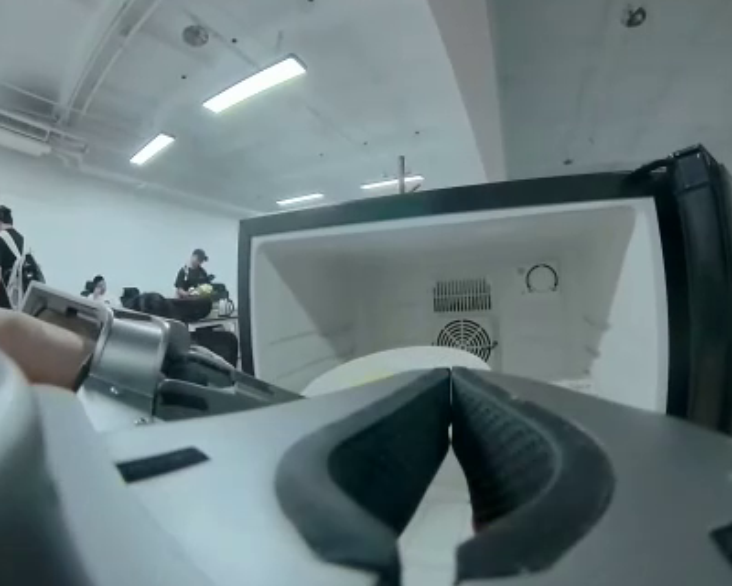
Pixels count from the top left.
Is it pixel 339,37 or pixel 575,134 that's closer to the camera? pixel 339,37
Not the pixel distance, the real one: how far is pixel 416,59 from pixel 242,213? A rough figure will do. around 5.1 m
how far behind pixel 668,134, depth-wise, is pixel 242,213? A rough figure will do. around 4.1 m
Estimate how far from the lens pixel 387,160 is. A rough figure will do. around 4.8 m
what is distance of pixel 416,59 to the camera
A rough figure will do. around 2.3 m
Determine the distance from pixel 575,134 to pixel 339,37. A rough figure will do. around 3.5 m
